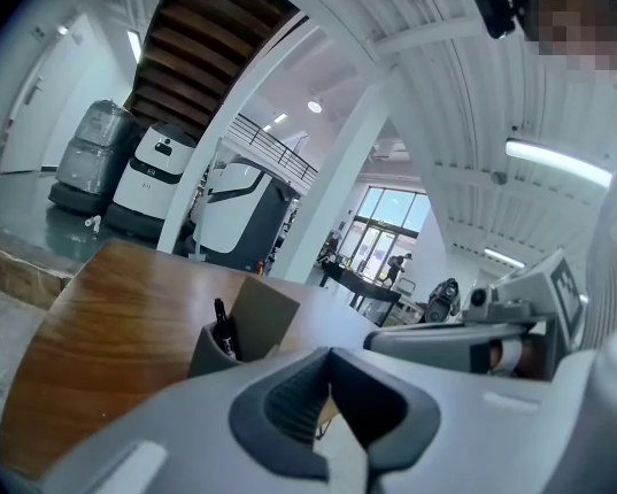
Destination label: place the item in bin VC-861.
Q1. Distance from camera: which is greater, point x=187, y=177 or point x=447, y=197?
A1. Point x=447, y=197

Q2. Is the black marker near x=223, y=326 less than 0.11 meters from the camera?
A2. No

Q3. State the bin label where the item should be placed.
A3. The item should be placed in bin VC-861.

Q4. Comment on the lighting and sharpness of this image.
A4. The scene is brightly lit by windows and ceiling lights, but the image looks somewhat soft and distorted by a wide-angle lens.

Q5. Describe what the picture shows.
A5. A tilted wide-angle view shows a dark gripper near a wooden table with a pen holder on it, inside a bright hall with large white-and-black machines, a staircase and tall windows.

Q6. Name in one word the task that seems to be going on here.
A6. Grasping

